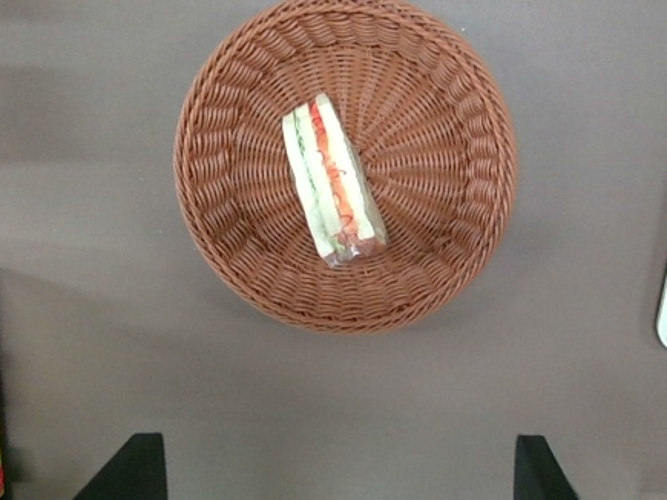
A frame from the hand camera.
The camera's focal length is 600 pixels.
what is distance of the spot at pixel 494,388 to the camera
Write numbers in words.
Six hundred nine millimetres.

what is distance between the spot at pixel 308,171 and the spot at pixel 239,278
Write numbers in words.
One hundred twenty-eight millimetres.

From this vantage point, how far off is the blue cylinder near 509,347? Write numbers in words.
Not found.

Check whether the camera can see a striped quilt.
No.

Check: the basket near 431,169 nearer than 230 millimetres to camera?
No.

